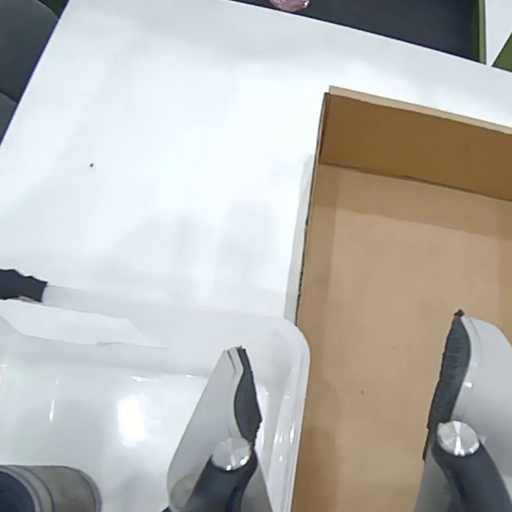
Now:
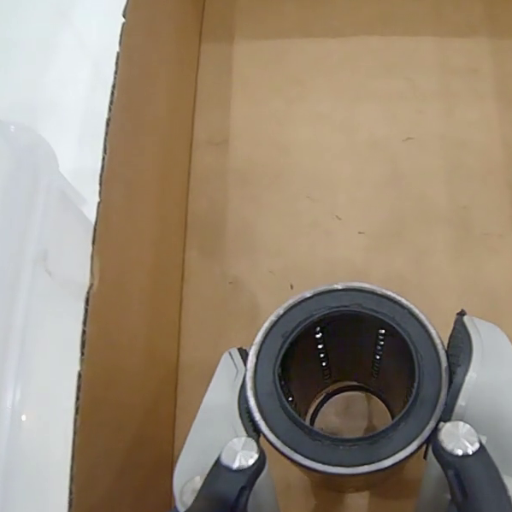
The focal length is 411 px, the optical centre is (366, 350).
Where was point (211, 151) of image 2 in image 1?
[315, 288]
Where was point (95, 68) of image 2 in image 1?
[232, 203]
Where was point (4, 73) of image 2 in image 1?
[157, 187]
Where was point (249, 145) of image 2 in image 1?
[341, 288]
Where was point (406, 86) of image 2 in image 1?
[445, 264]
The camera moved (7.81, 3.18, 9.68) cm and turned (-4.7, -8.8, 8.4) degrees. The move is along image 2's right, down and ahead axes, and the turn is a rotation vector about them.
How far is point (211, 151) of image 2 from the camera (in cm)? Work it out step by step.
Same point in image 1: (315, 288)
Lens distortion: small
Without the rotation = (315, 288) rotated by (4.7, 8.8, -8.4) degrees = (367, 257)
Disparity in x = 367 - 211 = 156 px
Pixels from centre = 367 - 366 = 1 px
Depth = (focal length * move right - pixels from centre * move ahead) / disparity = (411 * 7.81 - 1 * 9.68) / 156 = (3209.91 - 9.68) / 156 = 3200.23 / 156 = 20.5 cm
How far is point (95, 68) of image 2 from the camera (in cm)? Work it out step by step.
Same point in image 1: (232, 203)
Lens distortion: too large to triangulate
Estimated depth: about 21.6 cm
